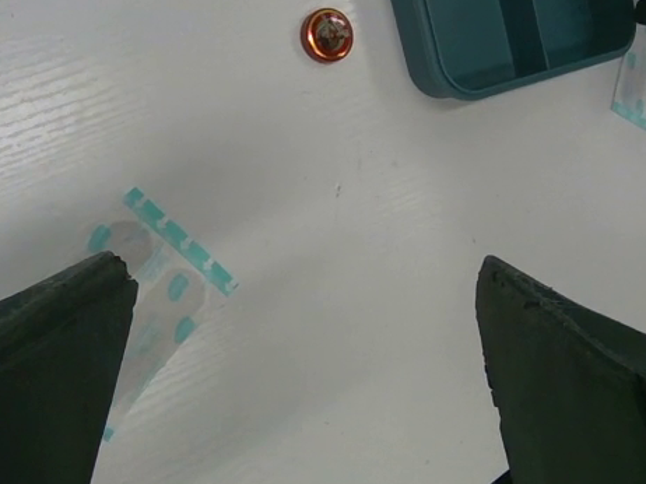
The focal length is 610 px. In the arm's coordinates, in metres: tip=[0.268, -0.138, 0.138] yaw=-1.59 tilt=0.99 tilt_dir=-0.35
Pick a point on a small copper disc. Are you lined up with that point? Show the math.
Small copper disc: pixel (326, 34)
Going straight down, the gripper lands at: (181, 239)
Gap right in the image ≈ 0.067 m
Gap up in the image ≈ 0.098 m
Image right, in the arm's axes = (cos(yaw), sin(yaw)) = (cos(-1.59), sin(-1.59)) = (-0.019, -1.000)
Image up, in the arm's axes = (-sin(yaw), cos(yaw)) = (1.000, -0.019)
Move = gap right * image right + gap up * image up = 0.067 * (-0.019, -1.000) + 0.098 * (1.000, -0.019) = (0.097, -0.069) m
New position = tip + move = (0.268, -0.138) + (0.097, -0.069) = (0.365, -0.207) m
Distance to move = sqrt(0.097^2 + (-0.069)^2) = 0.119 m
Lined up (within 0.02 m)? 0.119 >= 0.02, so no
